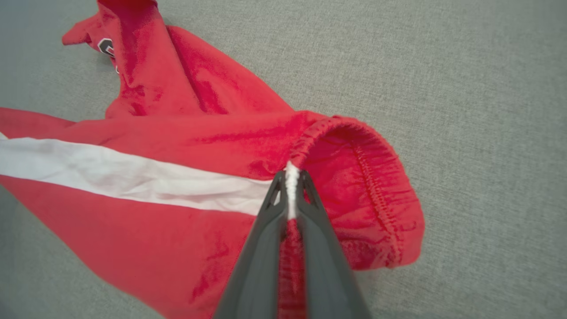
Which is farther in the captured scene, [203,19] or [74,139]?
[203,19]

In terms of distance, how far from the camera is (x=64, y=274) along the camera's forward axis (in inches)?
6.58

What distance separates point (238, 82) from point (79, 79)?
0.609 feet

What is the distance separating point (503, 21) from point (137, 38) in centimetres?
29.8

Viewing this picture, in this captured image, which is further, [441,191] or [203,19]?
[203,19]

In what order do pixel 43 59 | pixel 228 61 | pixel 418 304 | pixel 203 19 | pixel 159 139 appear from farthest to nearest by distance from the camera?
pixel 43 59
pixel 203 19
pixel 228 61
pixel 159 139
pixel 418 304

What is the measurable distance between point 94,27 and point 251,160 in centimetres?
18.5

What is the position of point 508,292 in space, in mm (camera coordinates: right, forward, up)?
(123, 113, -74)

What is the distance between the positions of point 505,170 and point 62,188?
0.308 metres

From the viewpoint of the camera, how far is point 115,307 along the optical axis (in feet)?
0.499

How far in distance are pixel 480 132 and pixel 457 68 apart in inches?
2.02

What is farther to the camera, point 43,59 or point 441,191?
point 43,59

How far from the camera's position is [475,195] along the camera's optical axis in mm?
128

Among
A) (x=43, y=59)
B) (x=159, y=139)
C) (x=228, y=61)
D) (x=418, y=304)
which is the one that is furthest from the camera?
(x=43, y=59)

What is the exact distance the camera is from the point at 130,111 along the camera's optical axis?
0.163 meters

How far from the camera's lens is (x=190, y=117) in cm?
14.6

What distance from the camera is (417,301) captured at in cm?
12.0

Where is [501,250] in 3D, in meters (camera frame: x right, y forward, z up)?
(0.123, 0.119, -0.053)

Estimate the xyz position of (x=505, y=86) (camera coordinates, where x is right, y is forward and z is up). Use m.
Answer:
(0.153, 0.145, 0.050)

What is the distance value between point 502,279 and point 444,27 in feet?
0.589

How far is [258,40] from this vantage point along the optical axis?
0.625 ft

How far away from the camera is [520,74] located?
147 mm

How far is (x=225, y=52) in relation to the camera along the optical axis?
0.627 feet
